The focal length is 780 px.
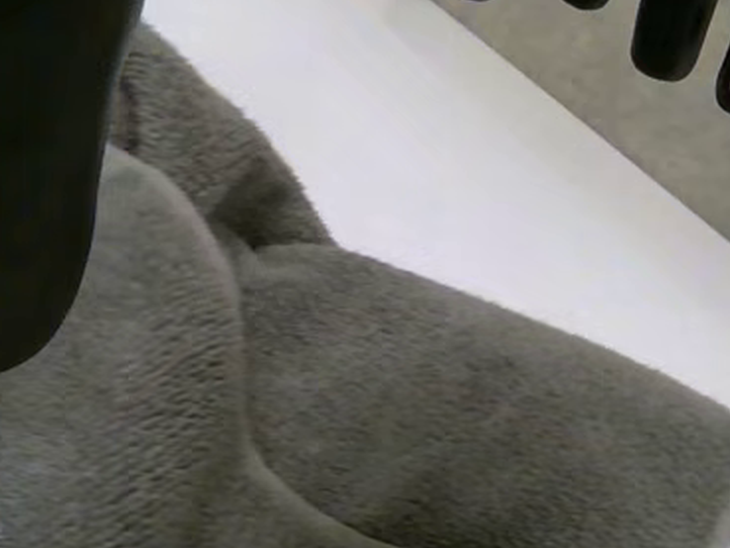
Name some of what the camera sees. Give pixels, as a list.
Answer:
- towel [408,457]

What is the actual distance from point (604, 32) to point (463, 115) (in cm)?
22.5

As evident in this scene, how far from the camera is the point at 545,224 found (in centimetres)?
54.3

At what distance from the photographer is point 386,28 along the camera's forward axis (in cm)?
75.2

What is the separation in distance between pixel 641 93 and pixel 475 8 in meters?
0.244

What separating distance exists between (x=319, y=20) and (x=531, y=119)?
21.3cm

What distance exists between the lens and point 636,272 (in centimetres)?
54.4

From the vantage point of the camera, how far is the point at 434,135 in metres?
0.587

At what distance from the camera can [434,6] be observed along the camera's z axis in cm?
92.2

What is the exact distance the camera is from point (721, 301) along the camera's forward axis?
1.847 feet

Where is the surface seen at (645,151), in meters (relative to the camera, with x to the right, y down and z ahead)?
(0.274, -0.120, 0.738)

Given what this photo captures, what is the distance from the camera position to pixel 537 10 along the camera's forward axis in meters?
0.826

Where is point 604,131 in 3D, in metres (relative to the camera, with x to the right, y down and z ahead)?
(0.243, -0.144, 0.771)

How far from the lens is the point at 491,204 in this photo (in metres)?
0.534

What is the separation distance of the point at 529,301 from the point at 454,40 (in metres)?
0.459
